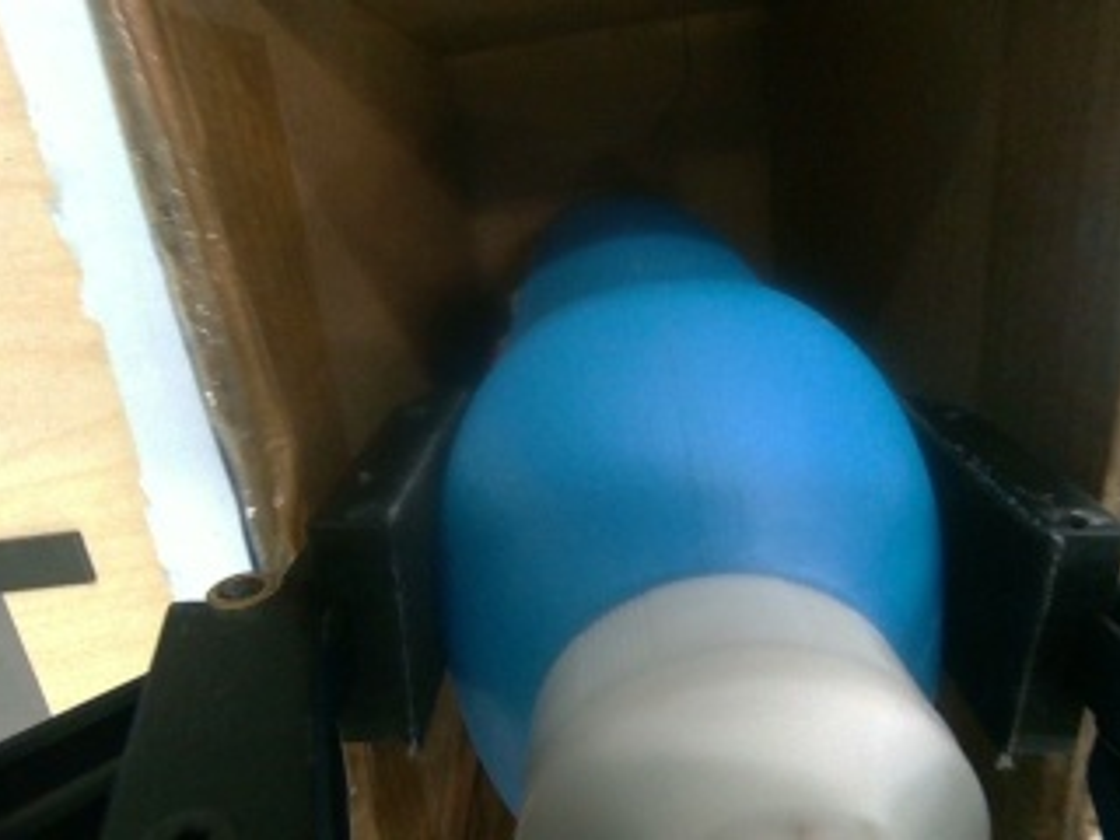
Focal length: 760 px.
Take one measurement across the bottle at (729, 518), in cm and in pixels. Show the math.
Actual size: about 5.1 cm
Endpoints: (445, 523), (931, 516)
Size in pixels = sqrt((931 - 445)^2 + (523 - 516)^2) = 486 px
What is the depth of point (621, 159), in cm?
22.5
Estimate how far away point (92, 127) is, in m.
0.231
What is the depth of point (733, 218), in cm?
22.9
